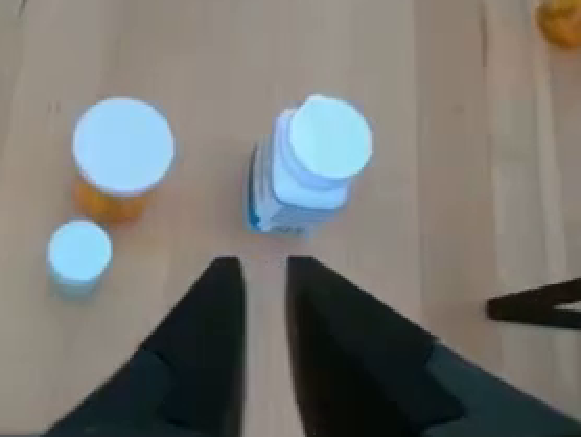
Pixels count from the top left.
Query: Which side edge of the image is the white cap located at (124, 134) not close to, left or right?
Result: right
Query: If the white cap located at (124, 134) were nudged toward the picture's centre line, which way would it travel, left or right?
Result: right
